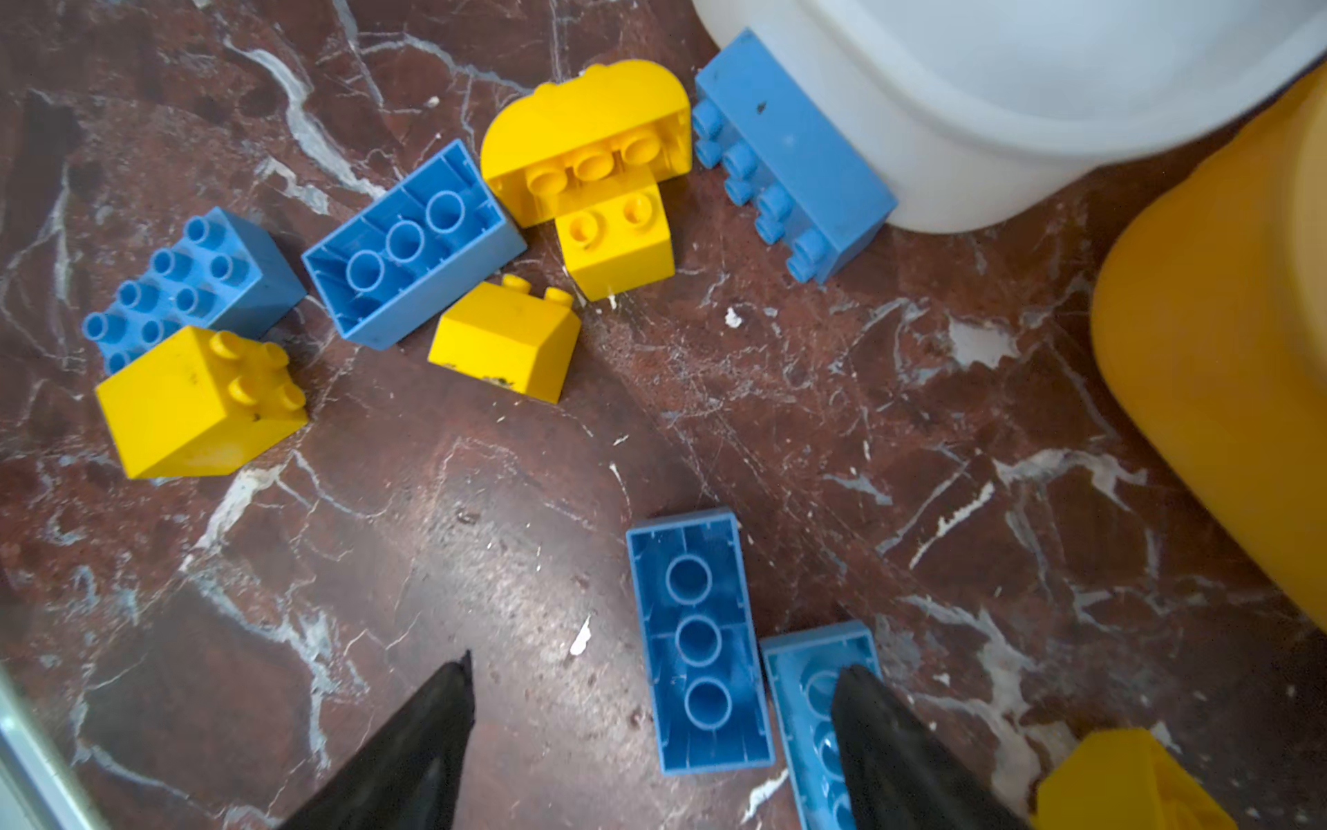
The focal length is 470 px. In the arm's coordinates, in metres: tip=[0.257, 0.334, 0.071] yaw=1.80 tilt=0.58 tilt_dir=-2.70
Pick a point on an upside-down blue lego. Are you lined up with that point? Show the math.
Upside-down blue lego: pixel (699, 640)
Where the gripper would land: (661, 615)
Offset right in the image: about 0.011 m
Offset up in the image: about -0.007 m
Image right, in the arm's axes = (cos(yaw), sin(yaw)) = (cos(1.80), sin(1.80)) = (-0.227, 0.974)
Image up, in the arm's axes = (-sin(yaw), cos(yaw)) = (-0.974, -0.227)
Move = offset right * image right + offset up * image up = 0.011 * (-0.227, 0.974) + (-0.007) * (-0.974, -0.227) = (0.004, 0.012) m
Goal = tip + move = (0.257, 0.334) + (0.004, 0.012) = (0.261, 0.346) m
Distance to move = sqrt(0.004^2 + 0.012^2) = 0.013 m
Lined up (within 0.02 m)? 0.013 < 0.02, so yes
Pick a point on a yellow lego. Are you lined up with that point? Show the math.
Yellow lego: pixel (1128, 784)
Where the gripper would land: (661, 615)
Offset right in the image: about 0.124 m
Offset up in the image: about -0.038 m
Image right, in the arm's axes = (cos(yaw), sin(yaw)) = (cos(1.80), sin(1.80)) = (-0.227, 0.974)
Image up, in the arm's axes = (-sin(yaw), cos(yaw)) = (-0.974, -0.227)
Move = offset right * image right + offset up * image up = 0.124 * (-0.227, 0.974) + (-0.038) * (-0.974, -0.227) = (0.009, 0.129) m
Goal = tip + move = (0.257, 0.334) + (0.009, 0.129) = (0.266, 0.463) m
Distance to move = sqrt(0.009^2 + 0.129^2) = 0.129 m
Lined up (within 0.02 m)? 0.129 >= 0.02, so no
